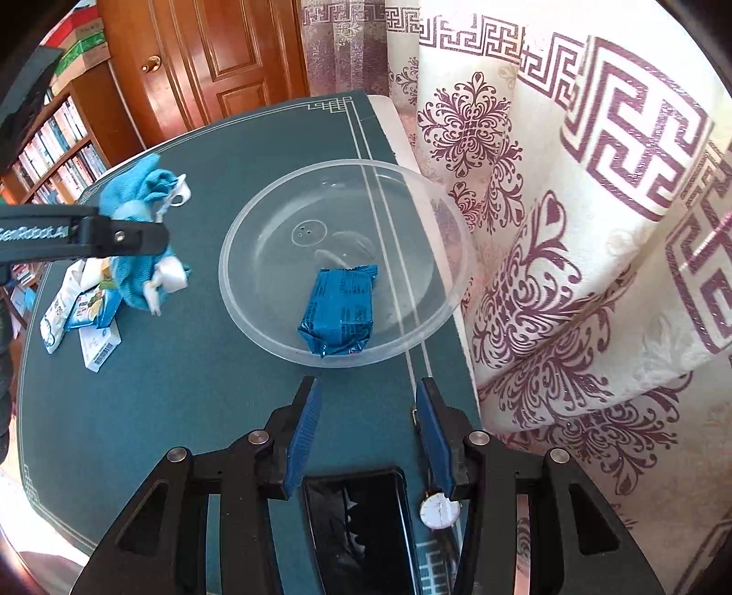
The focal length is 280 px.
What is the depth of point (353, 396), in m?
0.208
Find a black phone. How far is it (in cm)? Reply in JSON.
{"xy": [362, 526], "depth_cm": 15.7}
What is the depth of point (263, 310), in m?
0.235
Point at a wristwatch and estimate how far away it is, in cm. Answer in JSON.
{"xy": [439, 512], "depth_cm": 16.1}
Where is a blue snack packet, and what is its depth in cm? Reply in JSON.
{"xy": [341, 308], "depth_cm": 18.7}
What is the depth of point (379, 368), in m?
0.217
